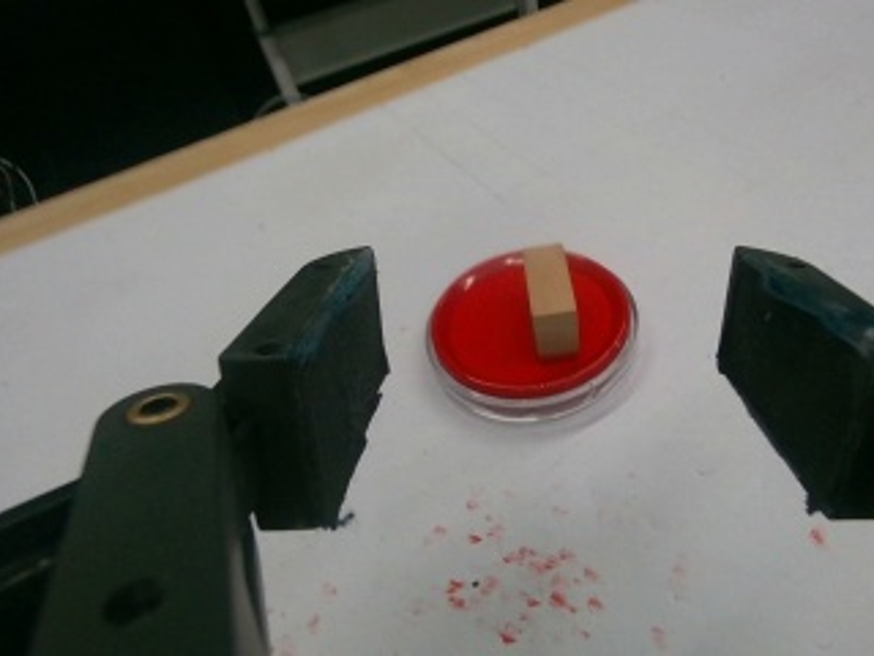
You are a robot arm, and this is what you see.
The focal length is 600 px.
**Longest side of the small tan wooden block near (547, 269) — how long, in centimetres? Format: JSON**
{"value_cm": 3.9}

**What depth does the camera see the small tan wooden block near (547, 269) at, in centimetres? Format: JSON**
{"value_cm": 20.7}

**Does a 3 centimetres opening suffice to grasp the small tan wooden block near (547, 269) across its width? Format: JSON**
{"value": true}

